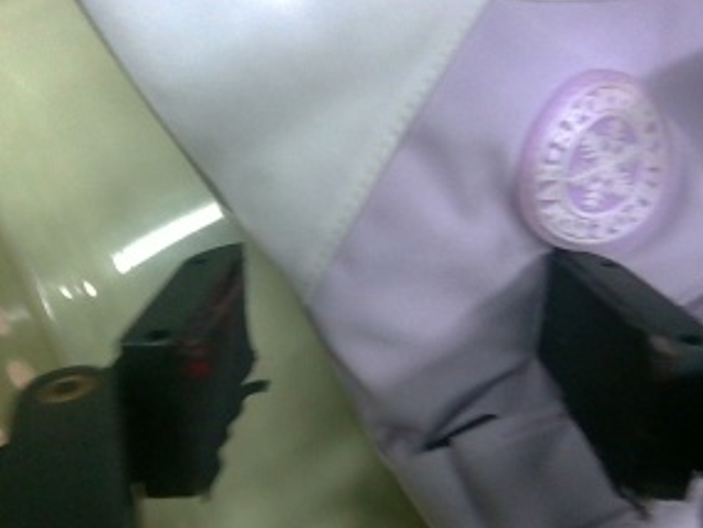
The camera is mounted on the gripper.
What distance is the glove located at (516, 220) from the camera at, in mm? 83 mm.
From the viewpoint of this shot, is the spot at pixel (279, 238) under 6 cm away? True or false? False.
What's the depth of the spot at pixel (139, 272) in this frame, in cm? 14.5 cm.
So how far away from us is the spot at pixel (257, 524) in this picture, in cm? 13.3 cm.
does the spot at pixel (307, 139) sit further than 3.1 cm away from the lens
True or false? True.
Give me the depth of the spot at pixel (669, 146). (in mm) 83 mm.
